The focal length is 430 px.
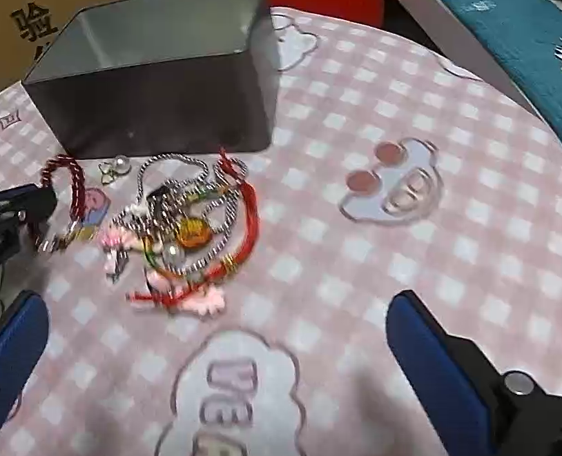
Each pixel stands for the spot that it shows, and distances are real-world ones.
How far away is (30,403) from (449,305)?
200 millimetres

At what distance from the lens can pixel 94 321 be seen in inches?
7.60

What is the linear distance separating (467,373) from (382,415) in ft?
0.286

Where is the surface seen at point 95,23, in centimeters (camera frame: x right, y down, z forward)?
(-12.2, -13.7, 24.3)

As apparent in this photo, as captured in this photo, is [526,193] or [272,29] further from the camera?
[272,29]

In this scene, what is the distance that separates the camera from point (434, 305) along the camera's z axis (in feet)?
0.591

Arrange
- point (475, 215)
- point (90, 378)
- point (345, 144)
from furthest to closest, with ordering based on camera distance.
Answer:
point (345, 144)
point (475, 215)
point (90, 378)

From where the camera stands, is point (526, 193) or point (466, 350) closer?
point (466, 350)

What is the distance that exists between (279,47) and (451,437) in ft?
0.941

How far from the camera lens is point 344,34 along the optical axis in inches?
11.74

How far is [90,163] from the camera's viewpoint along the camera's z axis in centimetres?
26.0

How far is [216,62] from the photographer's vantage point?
0.195 meters

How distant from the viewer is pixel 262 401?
16.5 centimetres

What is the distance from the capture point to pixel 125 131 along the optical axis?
240 millimetres

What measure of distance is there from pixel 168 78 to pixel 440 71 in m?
0.185

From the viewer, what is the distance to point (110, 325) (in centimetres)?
19.2

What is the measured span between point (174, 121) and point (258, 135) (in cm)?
4.8

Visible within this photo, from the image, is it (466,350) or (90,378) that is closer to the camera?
(466,350)

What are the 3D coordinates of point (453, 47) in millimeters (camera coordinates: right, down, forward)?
(443, -426, 932)

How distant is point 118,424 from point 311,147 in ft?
0.580

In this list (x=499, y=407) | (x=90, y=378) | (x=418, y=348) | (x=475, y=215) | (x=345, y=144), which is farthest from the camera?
(x=345, y=144)

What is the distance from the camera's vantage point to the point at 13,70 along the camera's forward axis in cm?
91.4

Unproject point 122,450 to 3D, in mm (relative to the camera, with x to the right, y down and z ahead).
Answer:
(-63, 97, 156)
